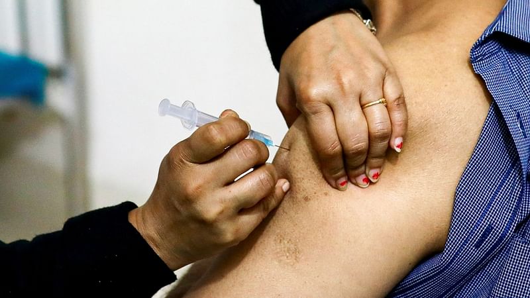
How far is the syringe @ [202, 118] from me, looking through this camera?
The distance from the camera to the syringe @ [202, 118] is 67.3 centimetres.
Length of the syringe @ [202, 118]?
The longest side of the syringe @ [202, 118] is approximately 10.5 centimetres.
